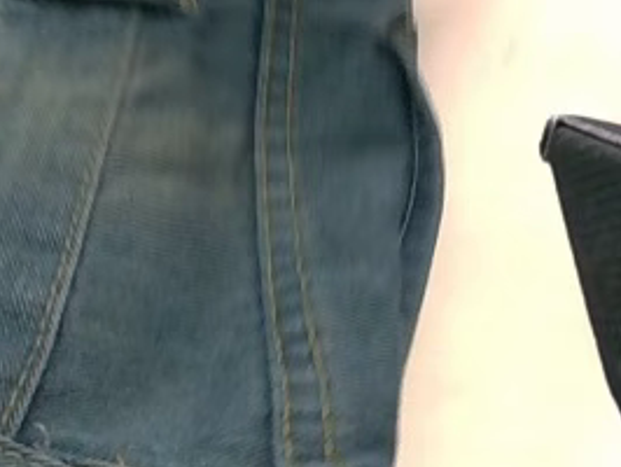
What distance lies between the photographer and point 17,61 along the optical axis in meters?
0.230

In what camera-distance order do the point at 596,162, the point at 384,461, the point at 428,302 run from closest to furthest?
the point at 596,162
the point at 384,461
the point at 428,302

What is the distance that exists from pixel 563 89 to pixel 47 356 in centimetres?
20.2

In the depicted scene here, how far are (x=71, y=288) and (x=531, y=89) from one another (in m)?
0.179

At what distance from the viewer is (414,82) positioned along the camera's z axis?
268mm

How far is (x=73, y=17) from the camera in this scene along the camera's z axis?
0.245 m

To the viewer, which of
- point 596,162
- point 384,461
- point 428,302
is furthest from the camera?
point 428,302

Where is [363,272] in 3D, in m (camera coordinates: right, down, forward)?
(0.011, 0.009, 0.218)

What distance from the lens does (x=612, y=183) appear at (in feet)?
0.312

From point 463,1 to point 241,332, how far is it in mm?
182

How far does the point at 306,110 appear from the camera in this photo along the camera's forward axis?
25.2 cm

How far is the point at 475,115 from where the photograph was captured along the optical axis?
294mm

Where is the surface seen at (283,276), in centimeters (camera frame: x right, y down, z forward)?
(-0.7, 1.0, 21.3)

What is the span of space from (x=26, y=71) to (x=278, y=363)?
101 mm

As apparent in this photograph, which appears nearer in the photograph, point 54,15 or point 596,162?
point 596,162

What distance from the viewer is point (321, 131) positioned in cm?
24.8

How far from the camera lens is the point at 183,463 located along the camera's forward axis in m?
0.175

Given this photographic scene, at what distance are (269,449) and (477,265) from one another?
97 mm

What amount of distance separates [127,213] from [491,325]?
0.097 meters

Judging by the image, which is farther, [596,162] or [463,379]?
[463,379]

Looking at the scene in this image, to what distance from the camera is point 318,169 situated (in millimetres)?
238

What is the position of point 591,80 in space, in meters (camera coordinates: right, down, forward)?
(0.093, -0.052, 0.321)
